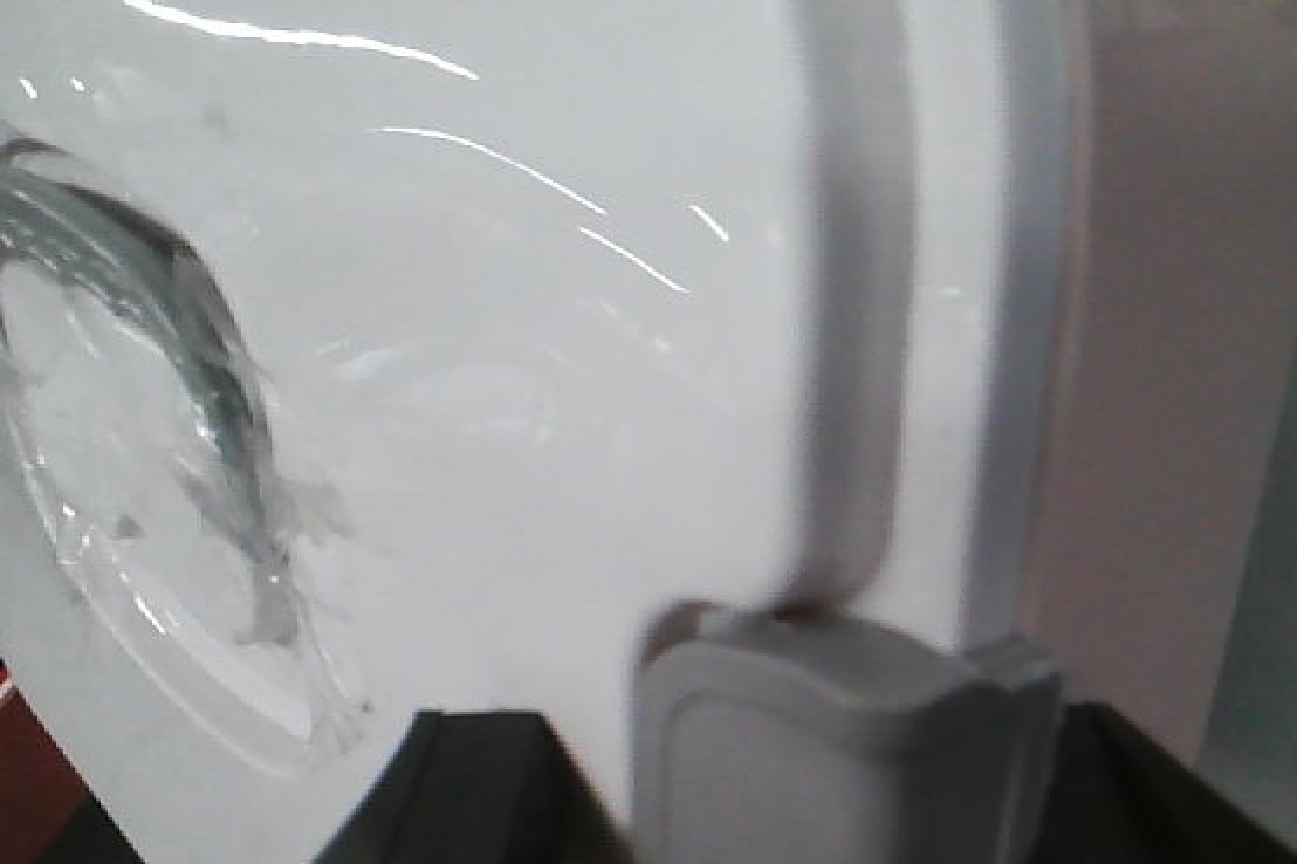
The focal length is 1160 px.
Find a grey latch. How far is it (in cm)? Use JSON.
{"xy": [839, 790], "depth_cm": 8.5}
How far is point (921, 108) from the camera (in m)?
0.089
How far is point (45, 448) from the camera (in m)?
0.230
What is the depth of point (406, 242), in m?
0.097
